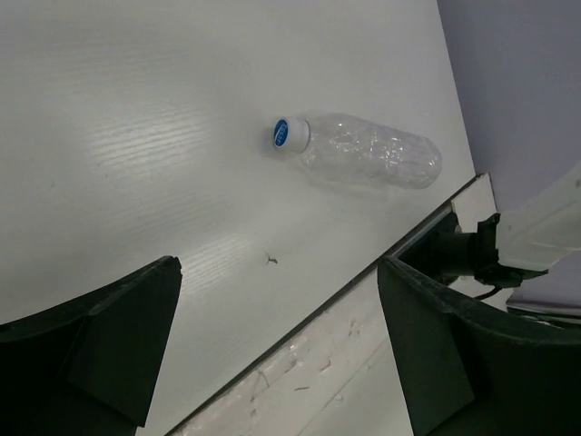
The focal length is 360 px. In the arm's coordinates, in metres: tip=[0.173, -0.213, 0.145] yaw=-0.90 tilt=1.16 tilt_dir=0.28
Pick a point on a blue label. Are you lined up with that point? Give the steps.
Blue label: at (281, 129)
Where the gripper would land if lowered straight down: (153, 264)
Error right in the picture ≈ 0.109 m
Error up in the picture ≈ 0.125 m
Picture right, in the arm's axes = (cos(yaw), sin(yaw)) = (cos(-0.90), sin(-0.90)) = (0.622, -0.783)
Picture up, in the arm's axes = (-sin(yaw), cos(yaw)) = (0.783, 0.622)
Move = error right × picture right + error up × picture up = 0.109 × (0.622, -0.783) + 0.125 × (0.783, 0.622) = (0.166, -0.008) m
New position = tip + move = (0.173, -0.213) + (0.166, -0.008) = (0.339, -0.221) m
Length of the move = √(0.166² + (-0.008)²) = 0.166 m
Lined up (within 0.02 m)? 0.166 ≥ 0.02, so no
